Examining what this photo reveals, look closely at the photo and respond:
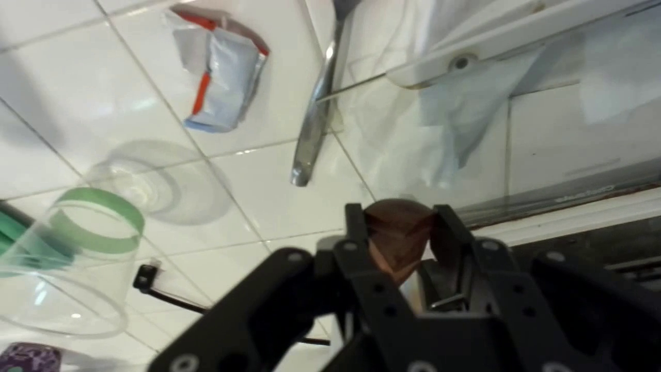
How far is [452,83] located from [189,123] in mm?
157

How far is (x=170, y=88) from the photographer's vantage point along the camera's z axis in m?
0.249

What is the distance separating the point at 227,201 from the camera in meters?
0.329

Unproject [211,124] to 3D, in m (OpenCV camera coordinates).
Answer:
(-0.075, -0.040, 0.240)

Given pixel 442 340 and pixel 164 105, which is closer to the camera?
pixel 442 340

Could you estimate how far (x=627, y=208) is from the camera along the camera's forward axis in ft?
0.893

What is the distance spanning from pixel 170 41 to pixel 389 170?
16.1 cm

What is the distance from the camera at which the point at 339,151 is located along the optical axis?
28.1 centimetres

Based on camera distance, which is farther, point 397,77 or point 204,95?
point 204,95

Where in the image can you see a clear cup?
(103, 227)

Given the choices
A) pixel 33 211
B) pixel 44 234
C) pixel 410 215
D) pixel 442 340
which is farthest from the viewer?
pixel 33 211

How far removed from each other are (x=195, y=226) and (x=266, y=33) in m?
0.205

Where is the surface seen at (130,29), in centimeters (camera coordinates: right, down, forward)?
(-11.7, -9.2, 22.1)

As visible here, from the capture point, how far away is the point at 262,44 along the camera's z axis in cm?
22.5

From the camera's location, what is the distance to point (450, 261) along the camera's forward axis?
144 mm

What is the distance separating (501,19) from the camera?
0.188m

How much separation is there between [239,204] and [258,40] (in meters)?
0.154

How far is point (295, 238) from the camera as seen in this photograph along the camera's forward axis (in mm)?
367
